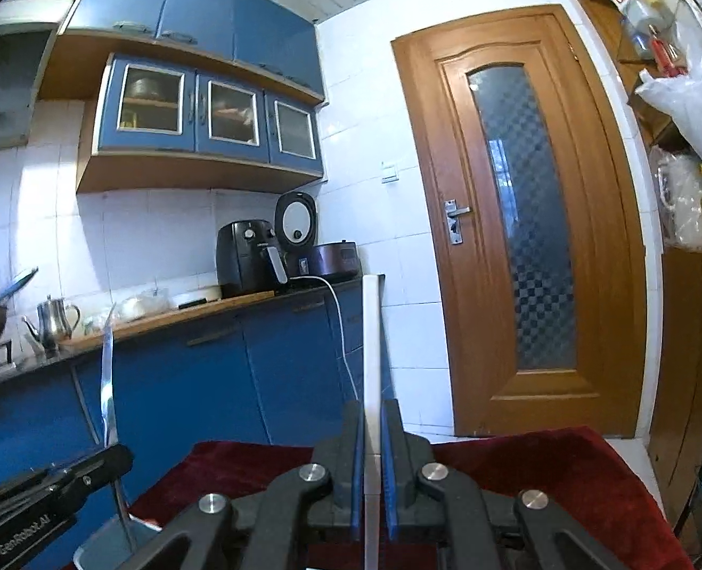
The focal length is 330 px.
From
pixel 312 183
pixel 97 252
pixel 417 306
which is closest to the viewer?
pixel 97 252

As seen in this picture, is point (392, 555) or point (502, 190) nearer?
point (392, 555)

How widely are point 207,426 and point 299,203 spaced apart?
1090 millimetres

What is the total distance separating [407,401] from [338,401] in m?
0.477

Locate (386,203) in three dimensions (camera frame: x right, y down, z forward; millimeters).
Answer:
(155, -366, 1418)

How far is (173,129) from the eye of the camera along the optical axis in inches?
35.02

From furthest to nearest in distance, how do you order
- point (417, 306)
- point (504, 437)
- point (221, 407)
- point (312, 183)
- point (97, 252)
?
point (312, 183) > point (417, 306) > point (97, 252) > point (221, 407) > point (504, 437)

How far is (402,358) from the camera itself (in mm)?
1463

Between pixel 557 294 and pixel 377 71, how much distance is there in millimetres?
1286

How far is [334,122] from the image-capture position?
1.511 meters

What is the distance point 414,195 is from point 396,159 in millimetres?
190

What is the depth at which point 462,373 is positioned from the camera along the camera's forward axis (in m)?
1.281

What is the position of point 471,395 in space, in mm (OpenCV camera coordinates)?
(513, 461, 1266)

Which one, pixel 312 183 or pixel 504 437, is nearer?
pixel 504 437

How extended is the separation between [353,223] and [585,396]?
127.1cm

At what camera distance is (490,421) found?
121.7 centimetres

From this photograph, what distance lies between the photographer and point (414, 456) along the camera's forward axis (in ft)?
0.273

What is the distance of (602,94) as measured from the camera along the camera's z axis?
2.728 feet

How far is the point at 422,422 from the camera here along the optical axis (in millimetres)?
1443

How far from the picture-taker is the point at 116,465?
12.8cm

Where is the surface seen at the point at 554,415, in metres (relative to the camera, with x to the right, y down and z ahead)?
(0.833, 0.513, 1.072)

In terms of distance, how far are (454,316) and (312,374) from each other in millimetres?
622
